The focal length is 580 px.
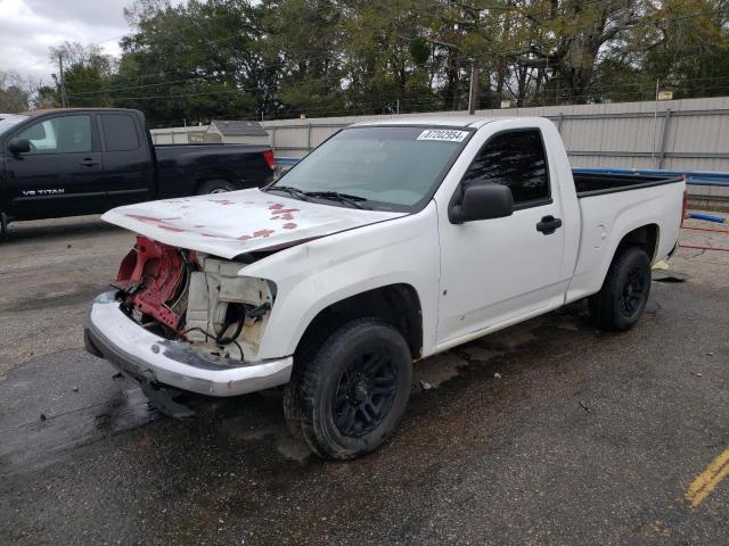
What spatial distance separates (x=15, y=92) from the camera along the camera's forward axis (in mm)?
65062

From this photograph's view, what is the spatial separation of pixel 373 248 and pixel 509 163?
143 cm

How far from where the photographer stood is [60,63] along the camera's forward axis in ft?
186

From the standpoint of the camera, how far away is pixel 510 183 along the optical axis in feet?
12.5

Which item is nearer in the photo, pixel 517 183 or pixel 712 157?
pixel 517 183

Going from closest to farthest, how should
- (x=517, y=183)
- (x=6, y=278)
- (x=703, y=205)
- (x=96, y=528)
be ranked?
1. (x=96, y=528)
2. (x=517, y=183)
3. (x=6, y=278)
4. (x=703, y=205)

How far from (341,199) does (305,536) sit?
189 centimetres

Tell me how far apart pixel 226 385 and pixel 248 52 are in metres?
49.5

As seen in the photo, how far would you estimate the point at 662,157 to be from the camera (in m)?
14.6

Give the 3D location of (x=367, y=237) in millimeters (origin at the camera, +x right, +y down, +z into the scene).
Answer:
(14, -179, 2906)

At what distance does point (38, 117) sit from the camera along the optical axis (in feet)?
26.9

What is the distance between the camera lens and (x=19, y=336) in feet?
15.9

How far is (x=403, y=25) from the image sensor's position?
89.9 ft

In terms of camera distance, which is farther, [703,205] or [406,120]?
[703,205]

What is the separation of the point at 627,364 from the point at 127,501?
11.5ft

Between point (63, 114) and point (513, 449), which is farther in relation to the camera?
point (63, 114)

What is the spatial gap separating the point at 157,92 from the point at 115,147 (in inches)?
1803

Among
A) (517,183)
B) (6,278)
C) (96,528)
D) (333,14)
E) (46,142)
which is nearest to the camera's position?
(96,528)

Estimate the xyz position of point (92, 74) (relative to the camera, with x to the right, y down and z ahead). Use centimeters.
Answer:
(-2648, -1937, 5691)

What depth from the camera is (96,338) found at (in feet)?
10.5

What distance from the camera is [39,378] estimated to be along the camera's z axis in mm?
4039

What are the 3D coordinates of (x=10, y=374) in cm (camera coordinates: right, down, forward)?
(-248, 72, 410)

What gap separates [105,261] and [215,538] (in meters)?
5.80
